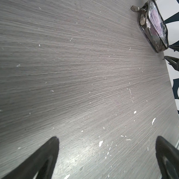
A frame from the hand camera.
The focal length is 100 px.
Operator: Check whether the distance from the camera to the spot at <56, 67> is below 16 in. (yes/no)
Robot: yes
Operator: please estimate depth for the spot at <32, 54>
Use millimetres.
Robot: 164 mm
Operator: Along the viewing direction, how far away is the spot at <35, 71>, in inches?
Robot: 6 in
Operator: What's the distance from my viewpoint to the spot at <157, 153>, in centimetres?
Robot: 8 cm
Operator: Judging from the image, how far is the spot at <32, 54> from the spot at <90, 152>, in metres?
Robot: 0.18 m
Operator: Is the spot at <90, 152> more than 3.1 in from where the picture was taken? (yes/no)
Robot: yes
